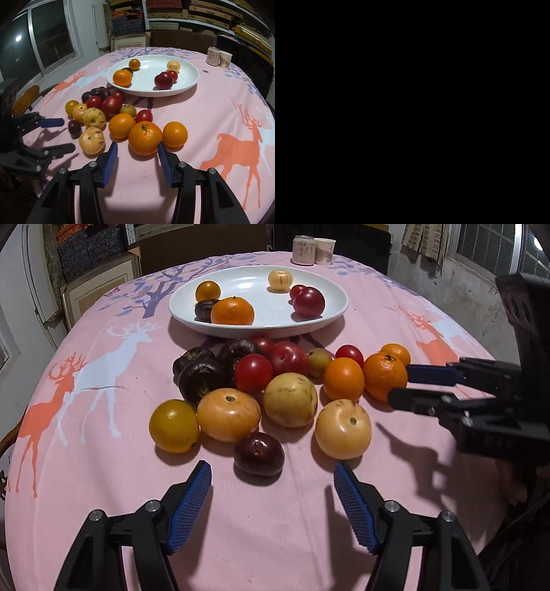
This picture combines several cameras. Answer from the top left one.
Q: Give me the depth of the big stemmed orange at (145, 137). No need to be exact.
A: around 12 centimetres
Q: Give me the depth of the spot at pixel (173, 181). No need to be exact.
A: around 6 centimetres
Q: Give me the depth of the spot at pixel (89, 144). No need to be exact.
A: around 13 centimetres
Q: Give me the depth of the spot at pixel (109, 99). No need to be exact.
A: around 18 centimetres
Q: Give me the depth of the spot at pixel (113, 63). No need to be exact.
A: around 44 centimetres
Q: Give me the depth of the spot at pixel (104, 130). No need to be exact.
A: around 18 centimetres
